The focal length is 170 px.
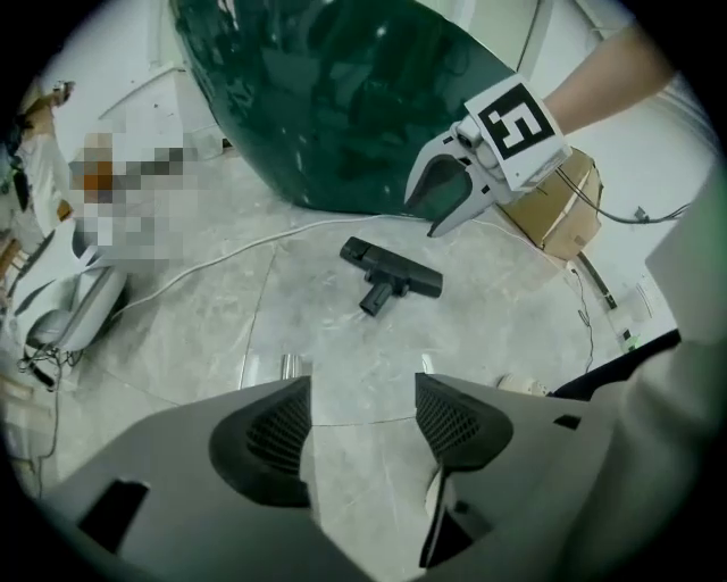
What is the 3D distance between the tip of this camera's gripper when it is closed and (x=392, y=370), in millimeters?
197

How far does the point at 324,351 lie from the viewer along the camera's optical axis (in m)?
0.282

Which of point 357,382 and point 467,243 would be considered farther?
point 467,243

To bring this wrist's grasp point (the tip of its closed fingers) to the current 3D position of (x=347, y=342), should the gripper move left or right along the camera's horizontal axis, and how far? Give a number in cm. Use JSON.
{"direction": "left", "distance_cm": 3.6}

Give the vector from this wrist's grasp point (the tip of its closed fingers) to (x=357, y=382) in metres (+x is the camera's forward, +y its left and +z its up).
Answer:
(0.153, 0.017, -0.095)

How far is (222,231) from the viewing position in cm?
40.7

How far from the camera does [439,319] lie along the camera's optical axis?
0.360m

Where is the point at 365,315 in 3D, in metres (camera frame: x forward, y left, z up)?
(0.336, -0.004, -0.046)

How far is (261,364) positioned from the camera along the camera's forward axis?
250 mm

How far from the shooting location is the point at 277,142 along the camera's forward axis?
0.304 meters

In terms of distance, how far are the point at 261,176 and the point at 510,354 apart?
2.790 ft

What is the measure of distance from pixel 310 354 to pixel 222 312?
201 mm

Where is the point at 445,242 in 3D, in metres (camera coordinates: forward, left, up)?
(0.546, -0.285, 0.171)

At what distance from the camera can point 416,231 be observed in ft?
1.800

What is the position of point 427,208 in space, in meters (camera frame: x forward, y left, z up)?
(0.546, -0.227, 0.293)

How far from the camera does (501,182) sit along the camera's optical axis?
0.428ft

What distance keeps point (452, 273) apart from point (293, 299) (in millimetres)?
422

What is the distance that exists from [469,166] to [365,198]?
38.8cm

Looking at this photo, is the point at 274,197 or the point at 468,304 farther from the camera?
the point at 274,197

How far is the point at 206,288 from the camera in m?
0.301

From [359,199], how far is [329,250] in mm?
204

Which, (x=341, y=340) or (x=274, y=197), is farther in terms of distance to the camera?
(x=274, y=197)

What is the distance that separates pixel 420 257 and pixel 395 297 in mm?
174

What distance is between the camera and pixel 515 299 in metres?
0.457

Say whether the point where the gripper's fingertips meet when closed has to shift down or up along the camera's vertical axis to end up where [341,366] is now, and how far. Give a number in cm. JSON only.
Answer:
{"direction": "down", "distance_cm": 7.2}

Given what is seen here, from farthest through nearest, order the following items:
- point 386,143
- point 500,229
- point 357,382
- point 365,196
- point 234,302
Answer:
point 500,229 → point 365,196 → point 386,143 → point 234,302 → point 357,382

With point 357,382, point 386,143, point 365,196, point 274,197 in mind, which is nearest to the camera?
point 357,382
